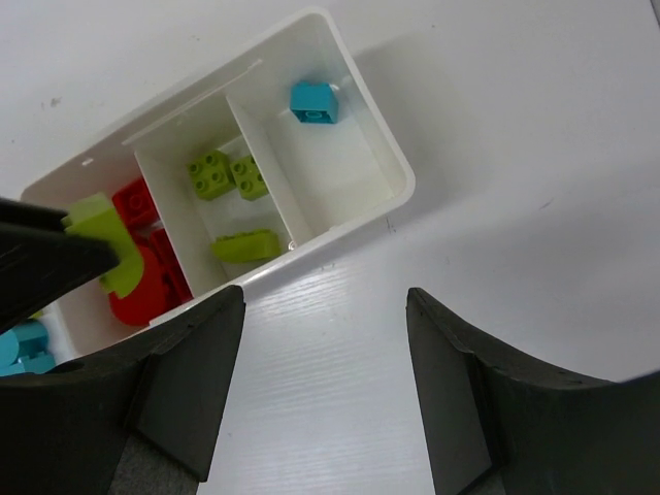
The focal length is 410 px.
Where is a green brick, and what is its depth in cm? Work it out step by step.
Location: (209, 172)
Opposite edges: (204, 155), (219, 195)
Span in pixels = sqrt((219 - 204)^2 + (195 - 155)^2) = 43 px
Actual span ≈ 3.6 cm
Distance = focal length * actual span / span in pixels = 410 * 3.6 / 43 = 34.3 cm
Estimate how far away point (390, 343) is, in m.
0.332
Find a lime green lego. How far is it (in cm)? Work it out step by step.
Location: (260, 244)
Opposite edges: (213, 253), (277, 241)
Span in pixels = sqrt((277 - 213)^2 + (253 - 241)^2) = 65 px
Actual span ≈ 5.2 cm
Distance = focal length * actual span / span in pixels = 410 * 5.2 / 65 = 32.8 cm
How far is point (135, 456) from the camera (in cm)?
7.3
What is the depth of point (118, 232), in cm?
20.1
